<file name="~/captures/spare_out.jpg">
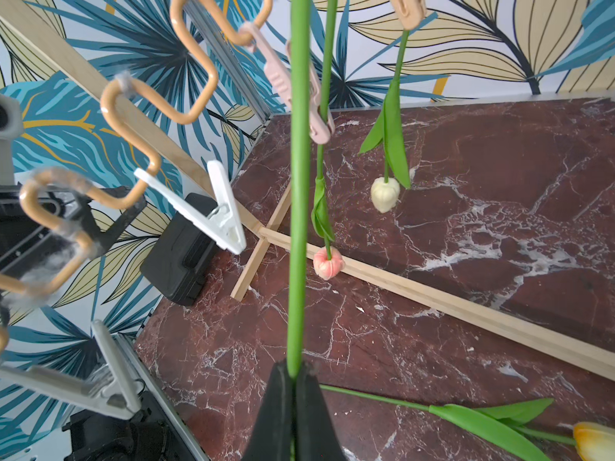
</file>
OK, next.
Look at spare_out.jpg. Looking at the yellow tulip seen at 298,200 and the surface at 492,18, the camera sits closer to the yellow tulip seen at 298,200.
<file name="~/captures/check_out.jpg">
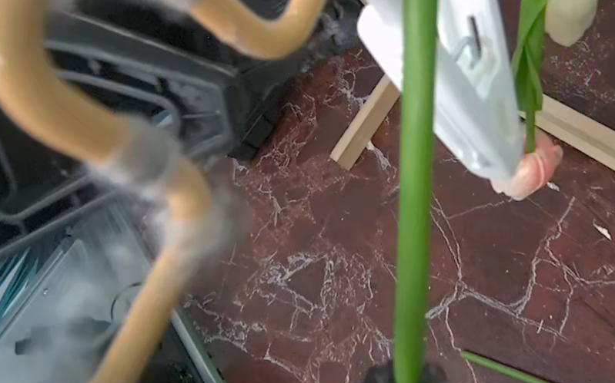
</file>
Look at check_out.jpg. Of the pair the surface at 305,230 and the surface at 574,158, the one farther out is the surface at 305,230.
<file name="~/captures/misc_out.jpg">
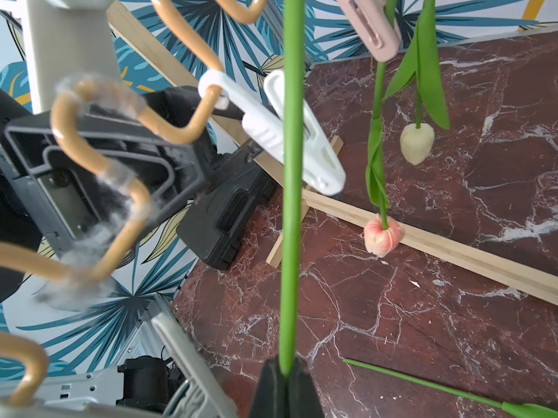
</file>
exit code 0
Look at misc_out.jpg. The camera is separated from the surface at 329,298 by 17.1 inches.
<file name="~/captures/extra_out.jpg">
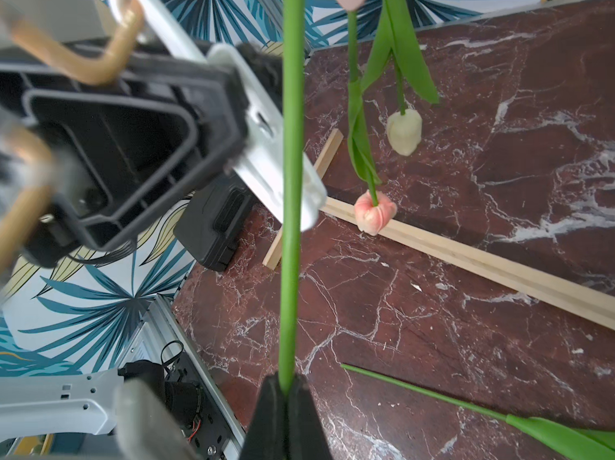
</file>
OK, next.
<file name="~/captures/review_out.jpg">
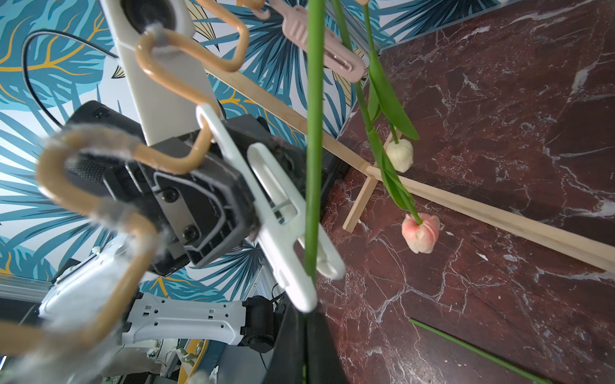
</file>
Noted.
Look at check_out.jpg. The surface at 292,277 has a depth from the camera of 20.8 inches.
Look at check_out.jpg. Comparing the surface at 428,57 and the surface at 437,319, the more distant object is the surface at 437,319.
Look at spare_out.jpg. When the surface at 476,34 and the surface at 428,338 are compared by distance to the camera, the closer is the surface at 428,338.
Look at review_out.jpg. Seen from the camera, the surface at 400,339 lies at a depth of 13.3 inches.
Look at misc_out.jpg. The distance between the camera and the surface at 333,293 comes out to 17.1 inches.
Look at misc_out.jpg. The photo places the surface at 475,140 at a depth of 16.1 inches.
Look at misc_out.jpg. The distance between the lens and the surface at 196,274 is 26.3 inches.
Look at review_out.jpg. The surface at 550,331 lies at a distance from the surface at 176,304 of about 20.5 inches.
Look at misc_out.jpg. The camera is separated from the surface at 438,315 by 13.3 inches.
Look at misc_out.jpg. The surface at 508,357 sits 11.2 inches from the camera.
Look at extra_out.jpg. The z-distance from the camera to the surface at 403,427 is 12.5 inches.
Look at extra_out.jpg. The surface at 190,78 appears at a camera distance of 2.6 inches.
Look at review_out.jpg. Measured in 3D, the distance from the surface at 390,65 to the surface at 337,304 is 23.8 inches.
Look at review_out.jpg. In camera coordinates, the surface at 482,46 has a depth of 16.0 inches.
